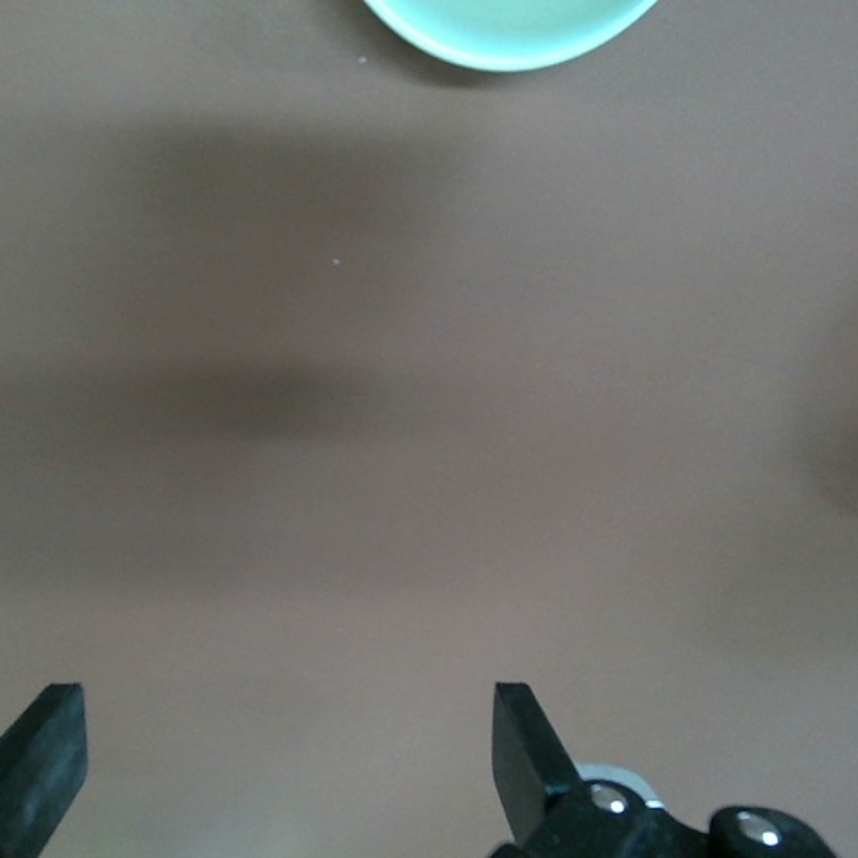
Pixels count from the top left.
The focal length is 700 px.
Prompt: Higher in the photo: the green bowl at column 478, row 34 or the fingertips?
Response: the green bowl at column 478, row 34

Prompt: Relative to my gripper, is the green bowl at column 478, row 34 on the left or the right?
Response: right

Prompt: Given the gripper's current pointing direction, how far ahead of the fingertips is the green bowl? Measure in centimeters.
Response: 9.6cm

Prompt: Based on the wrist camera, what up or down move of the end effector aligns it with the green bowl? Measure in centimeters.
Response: up by 19.6cm

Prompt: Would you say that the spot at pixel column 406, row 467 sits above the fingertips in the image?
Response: yes

